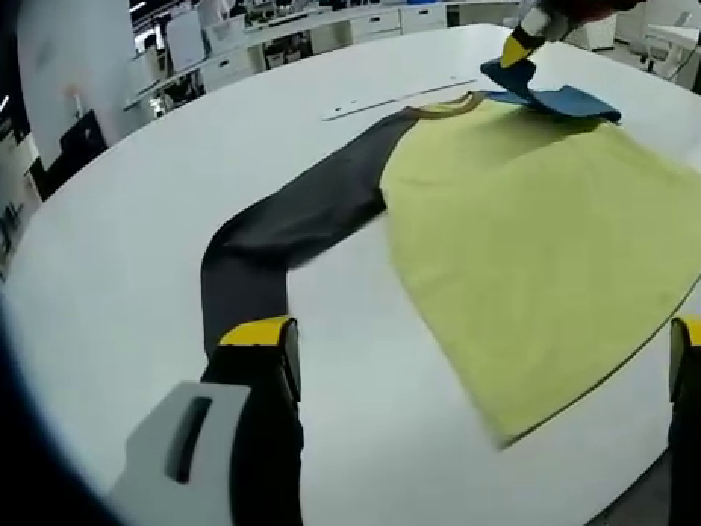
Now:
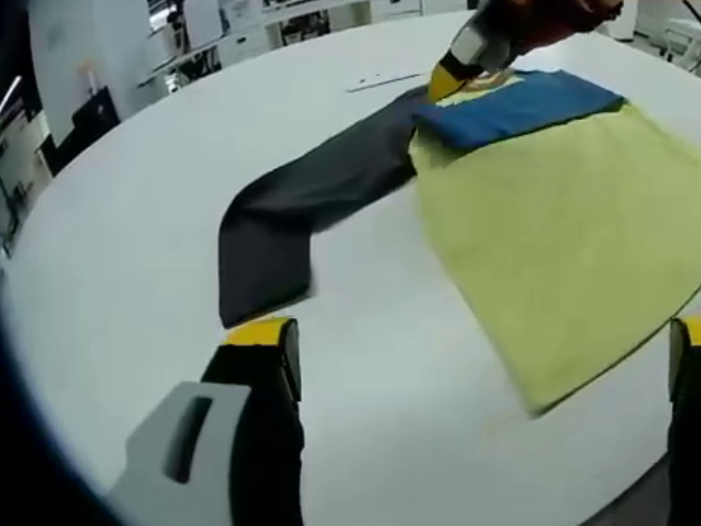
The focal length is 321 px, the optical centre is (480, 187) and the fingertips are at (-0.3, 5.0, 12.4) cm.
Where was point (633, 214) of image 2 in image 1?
[607, 237]
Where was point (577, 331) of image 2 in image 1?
[547, 361]
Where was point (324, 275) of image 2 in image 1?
[301, 314]
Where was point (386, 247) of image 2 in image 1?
[358, 286]
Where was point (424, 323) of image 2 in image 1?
[395, 360]
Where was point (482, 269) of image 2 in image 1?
[451, 303]
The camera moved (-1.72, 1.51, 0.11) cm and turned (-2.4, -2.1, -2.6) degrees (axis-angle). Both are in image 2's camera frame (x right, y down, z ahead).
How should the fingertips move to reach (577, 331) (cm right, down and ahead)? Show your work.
Match in image 1: (547, 361)
Lens distortion: too large to triangulate
Depth ≈ 17.7 cm
Right of the camera ≈ 6.0 cm
Down from the camera ≈ 8.8 cm
Offset = (right, down, depth) - fingertips = (6.0, 8.8, 17.7) - (-0.3, 5.0, 12.4) = (6.3, 3.8, 5.3) cm
Between the fingers? no
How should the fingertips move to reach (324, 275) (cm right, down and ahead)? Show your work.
Match in image 1: (301, 314)
Lens distortion: too large to triangulate
Depth ≈ 20.8 cm
Right of the camera ≈ -11.4 cm
Down from the camera ≈ 6.4 cm
Offset = (right, down, depth) - fingertips = (-11.4, 6.4, 20.8) - (-0.3, 5.0, 12.4) = (-11.1, 1.4, 8.4) cm
Between the fingers? no
